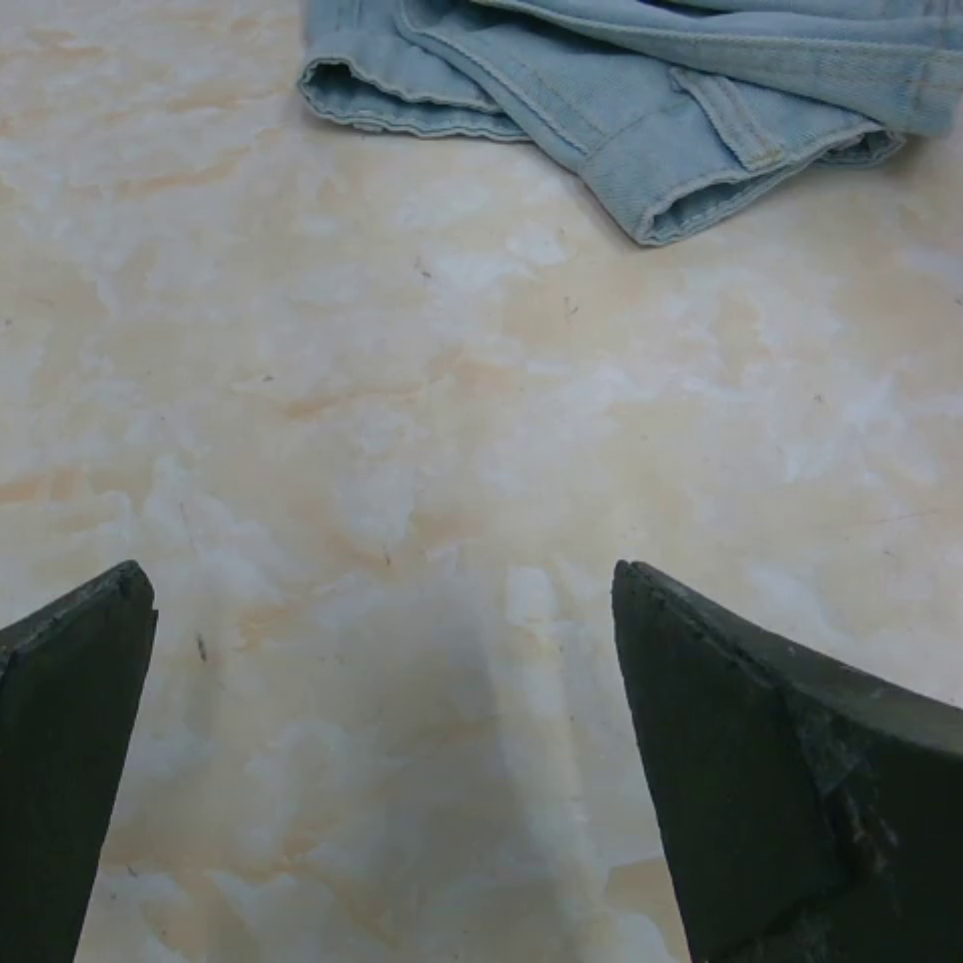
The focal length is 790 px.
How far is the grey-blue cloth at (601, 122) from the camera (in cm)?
27.1
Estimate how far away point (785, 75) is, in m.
0.25
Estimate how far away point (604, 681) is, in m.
0.20
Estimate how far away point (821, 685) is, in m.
0.09
